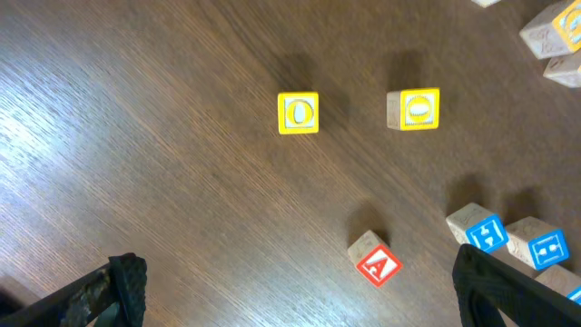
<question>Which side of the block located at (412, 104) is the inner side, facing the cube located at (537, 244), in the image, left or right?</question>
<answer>right</answer>
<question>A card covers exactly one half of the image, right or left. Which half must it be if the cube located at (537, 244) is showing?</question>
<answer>left</answer>
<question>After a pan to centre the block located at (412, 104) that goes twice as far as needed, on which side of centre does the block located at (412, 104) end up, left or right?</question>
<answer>left</answer>
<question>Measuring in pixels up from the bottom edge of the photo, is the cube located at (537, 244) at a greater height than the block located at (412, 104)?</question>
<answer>no</answer>
